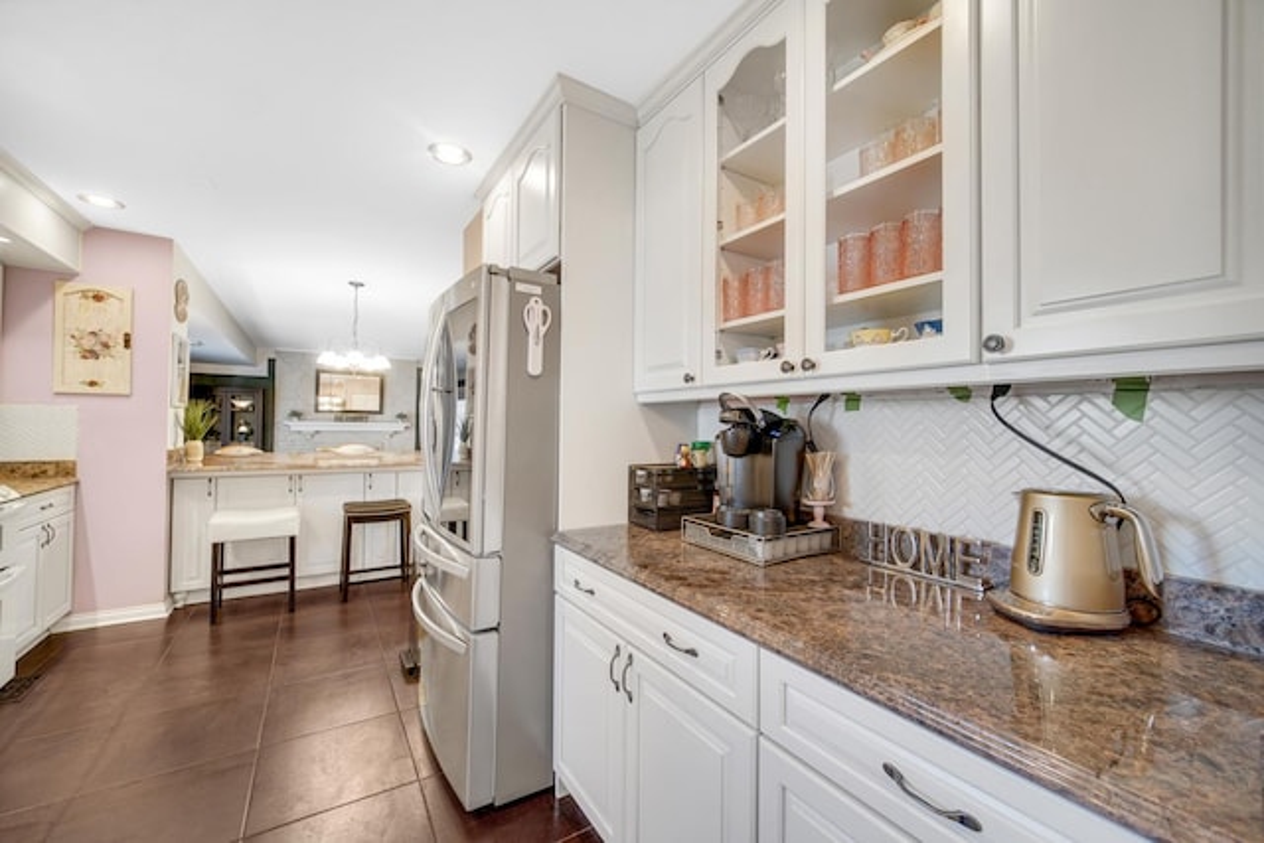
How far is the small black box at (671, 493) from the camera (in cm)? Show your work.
Opposite edges: (627, 497), (713, 497)
Actual size ≈ 29.3 cm
Size in the image = 713 − 627 = 86 px
Focal length ≈ 500 px
Depth = focal length × actual size ÷ size in the image = 500 × 29.3 ÷ 86 = 170.3 cm
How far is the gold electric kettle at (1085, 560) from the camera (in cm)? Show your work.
Opposite edges: (987, 594), (1161, 593)
Actual size ≈ 31.4 cm
Size in the image = √((1161 − 987)² + (594 − 593)²) = 174 px
Depth = focal length × actual size ÷ size in the image = 500 × 31.4 ÷ 174 = 90.2 cm
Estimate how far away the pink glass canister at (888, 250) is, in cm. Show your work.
Opposite edges: (885, 222), (886, 284)
Actual size ≈ 14.2 cm
Size in the image = √((886 − 885)² + (284 − 222)²) = 62 px
Depth = focal length × actual size ÷ size in the image = 500 × 14.2 ÷ 62 = 114.5 cm
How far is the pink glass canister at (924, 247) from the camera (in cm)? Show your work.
Opposite edges: (922, 209), (923, 275)
Actual size ≈ 14.1 cm
Size in the image = √((923 − 922)² + (275 − 209)²) = 66 px
Depth = focal length × actual size ÷ size in the image = 500 × 14.1 ÷ 66 = 106.8 cm
